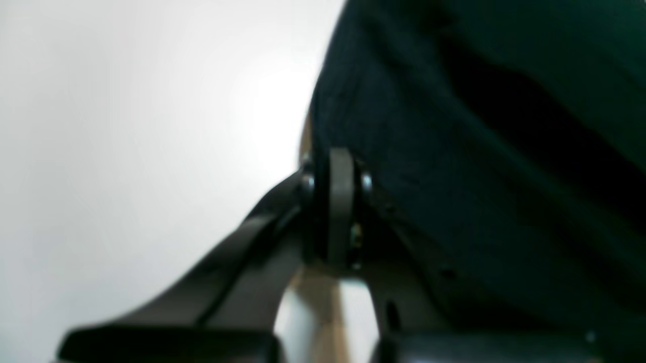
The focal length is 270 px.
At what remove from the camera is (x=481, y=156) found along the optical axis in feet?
0.49

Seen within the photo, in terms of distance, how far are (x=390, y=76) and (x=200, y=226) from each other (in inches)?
4.83

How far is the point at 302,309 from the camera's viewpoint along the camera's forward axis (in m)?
0.12

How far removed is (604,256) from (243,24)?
0.23 metres

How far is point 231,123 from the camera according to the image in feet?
0.42

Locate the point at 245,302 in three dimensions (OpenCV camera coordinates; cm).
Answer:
(-1.9, 2.7, 6.2)

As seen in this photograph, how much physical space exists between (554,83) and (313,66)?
0.15 metres

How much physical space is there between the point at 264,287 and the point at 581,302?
16.5 cm

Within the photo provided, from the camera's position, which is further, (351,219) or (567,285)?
(567,285)

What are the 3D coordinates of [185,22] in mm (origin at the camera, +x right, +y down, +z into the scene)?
(-72, -81, 137)

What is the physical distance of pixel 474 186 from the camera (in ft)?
0.48

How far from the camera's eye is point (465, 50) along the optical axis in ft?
0.54

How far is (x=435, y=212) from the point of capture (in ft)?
0.46

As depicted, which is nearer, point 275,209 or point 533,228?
point 275,209

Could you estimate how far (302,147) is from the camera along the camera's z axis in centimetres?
13.3

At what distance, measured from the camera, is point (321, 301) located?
11.8 cm

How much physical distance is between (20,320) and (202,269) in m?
0.10

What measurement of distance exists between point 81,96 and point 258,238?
11.4 centimetres

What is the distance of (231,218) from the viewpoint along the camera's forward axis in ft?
0.39

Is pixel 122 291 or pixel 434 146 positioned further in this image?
pixel 434 146

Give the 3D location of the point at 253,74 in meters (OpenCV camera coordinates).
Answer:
(-0.038, -0.055, 0.137)
